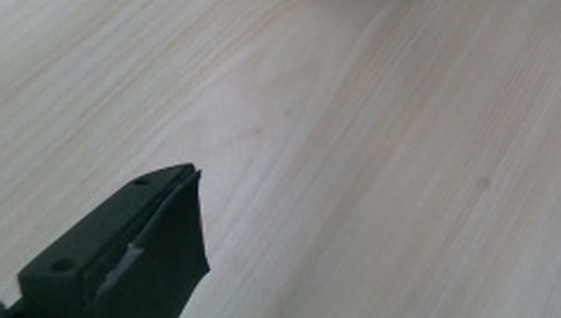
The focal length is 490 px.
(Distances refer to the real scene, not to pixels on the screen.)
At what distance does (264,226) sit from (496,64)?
0.130 metres

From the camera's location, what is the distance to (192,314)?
173 mm

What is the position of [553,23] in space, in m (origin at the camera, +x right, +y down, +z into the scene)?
(0.136, -0.068, 0.226)

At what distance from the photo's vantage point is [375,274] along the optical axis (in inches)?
7.03

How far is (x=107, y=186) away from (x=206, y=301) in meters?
0.056

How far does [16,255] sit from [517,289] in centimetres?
17.9

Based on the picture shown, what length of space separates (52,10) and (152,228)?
17.2 centimetres

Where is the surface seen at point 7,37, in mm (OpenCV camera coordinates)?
(-106, -48, 212)

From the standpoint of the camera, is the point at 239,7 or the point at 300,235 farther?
the point at 239,7

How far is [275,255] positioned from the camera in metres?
0.181

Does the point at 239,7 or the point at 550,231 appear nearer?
the point at 550,231

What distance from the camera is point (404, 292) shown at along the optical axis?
0.577 feet

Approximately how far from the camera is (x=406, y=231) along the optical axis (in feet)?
0.606

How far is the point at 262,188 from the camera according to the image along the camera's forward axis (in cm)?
19.0

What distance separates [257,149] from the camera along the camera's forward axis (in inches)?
7.73

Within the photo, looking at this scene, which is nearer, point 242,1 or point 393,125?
point 393,125

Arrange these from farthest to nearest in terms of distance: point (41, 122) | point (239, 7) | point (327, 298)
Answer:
point (239, 7) > point (41, 122) > point (327, 298)

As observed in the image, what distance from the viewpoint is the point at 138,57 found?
0.690 feet

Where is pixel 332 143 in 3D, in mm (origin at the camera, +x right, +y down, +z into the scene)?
(22, -6, 198)

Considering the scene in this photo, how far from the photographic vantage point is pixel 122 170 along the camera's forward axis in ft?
0.629

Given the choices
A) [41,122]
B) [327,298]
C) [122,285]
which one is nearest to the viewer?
[122,285]

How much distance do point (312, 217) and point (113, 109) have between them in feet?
0.287
